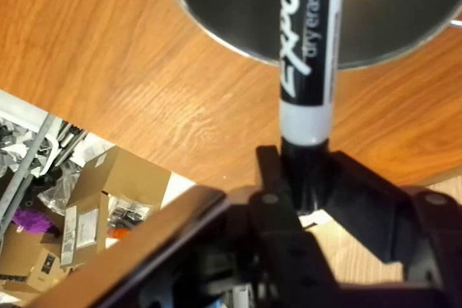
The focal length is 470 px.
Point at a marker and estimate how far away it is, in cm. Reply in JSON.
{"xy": [310, 20], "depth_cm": 12.8}
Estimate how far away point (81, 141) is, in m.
1.907
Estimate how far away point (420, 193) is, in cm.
12.5
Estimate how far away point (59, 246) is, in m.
2.375
